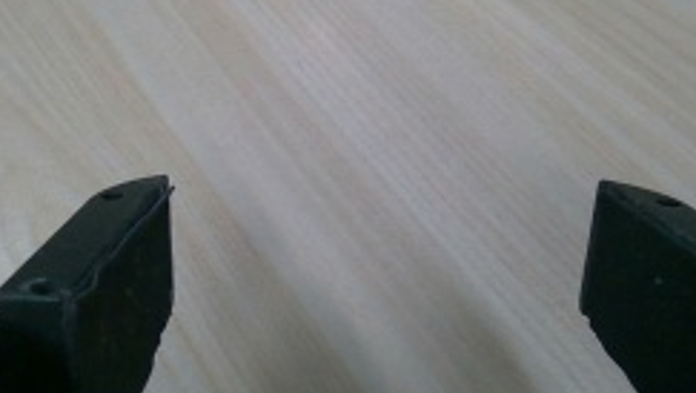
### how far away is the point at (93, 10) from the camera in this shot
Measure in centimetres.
around 16.2 centimetres

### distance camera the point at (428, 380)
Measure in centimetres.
around 12.6 centimetres

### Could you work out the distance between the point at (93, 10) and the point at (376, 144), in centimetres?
around 8.6 centimetres

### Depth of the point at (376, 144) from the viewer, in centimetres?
around 14.6 centimetres

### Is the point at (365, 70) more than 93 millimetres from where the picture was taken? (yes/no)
yes

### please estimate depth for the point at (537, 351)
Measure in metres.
around 0.128 metres

